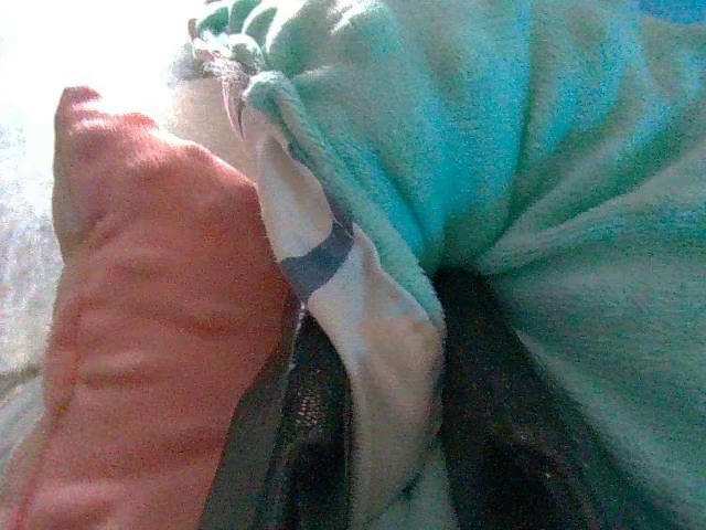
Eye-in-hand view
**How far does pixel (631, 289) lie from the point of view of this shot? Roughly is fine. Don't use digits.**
Three inches

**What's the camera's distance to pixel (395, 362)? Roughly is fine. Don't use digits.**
Three inches

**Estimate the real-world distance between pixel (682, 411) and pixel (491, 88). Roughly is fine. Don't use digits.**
Two inches

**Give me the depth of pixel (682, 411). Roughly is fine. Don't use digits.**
Two inches

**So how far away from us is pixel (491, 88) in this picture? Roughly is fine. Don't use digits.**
Three inches

